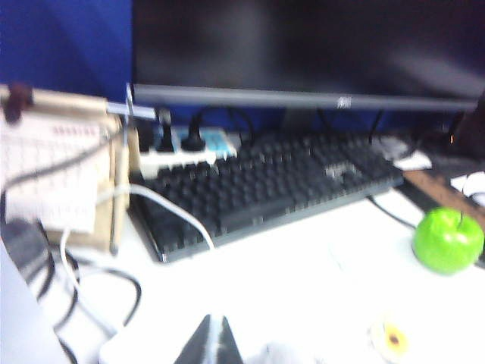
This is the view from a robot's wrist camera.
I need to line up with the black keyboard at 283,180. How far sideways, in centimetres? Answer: That's 5.6cm to the right.
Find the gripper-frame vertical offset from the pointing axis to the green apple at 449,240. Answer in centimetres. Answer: Move 19.0cm down.
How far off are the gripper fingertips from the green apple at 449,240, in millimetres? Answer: 420mm, roughly.
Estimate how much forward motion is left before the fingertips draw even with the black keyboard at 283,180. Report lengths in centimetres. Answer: About 37.6cm.
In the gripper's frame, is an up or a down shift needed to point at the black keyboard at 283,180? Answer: Shift down.
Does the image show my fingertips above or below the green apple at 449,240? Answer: In the image, the fingertips are below the green apple at 449,240.
